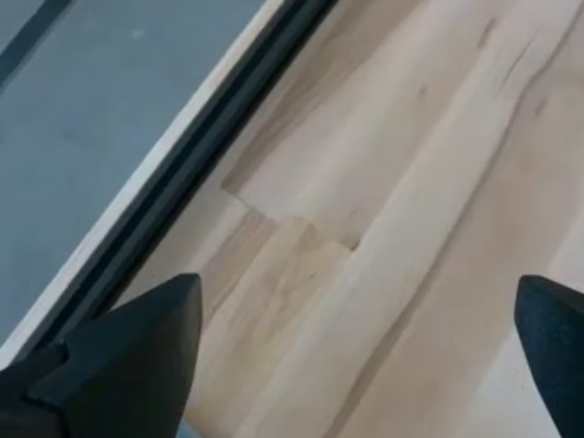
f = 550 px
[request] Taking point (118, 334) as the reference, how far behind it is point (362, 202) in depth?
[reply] 8.7 inches
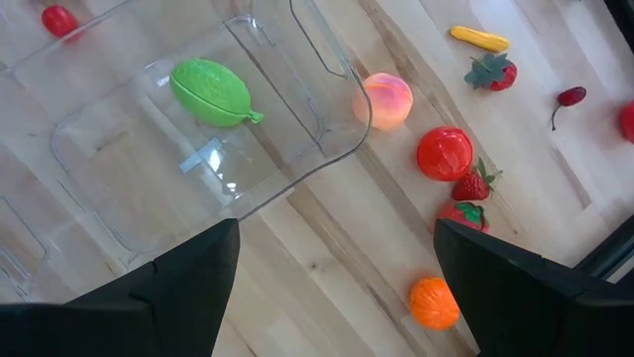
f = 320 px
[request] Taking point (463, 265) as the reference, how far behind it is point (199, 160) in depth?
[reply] 8.5 inches
